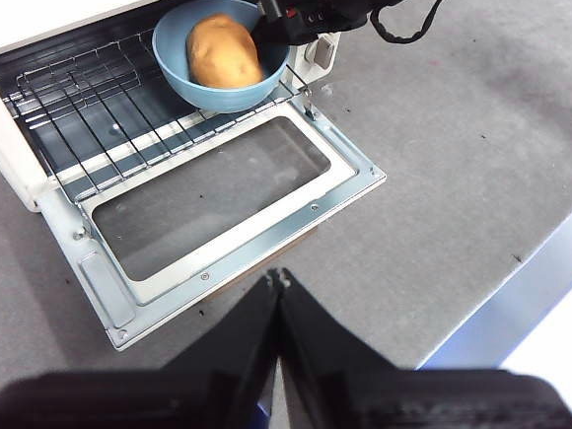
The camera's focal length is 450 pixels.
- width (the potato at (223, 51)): 61 mm
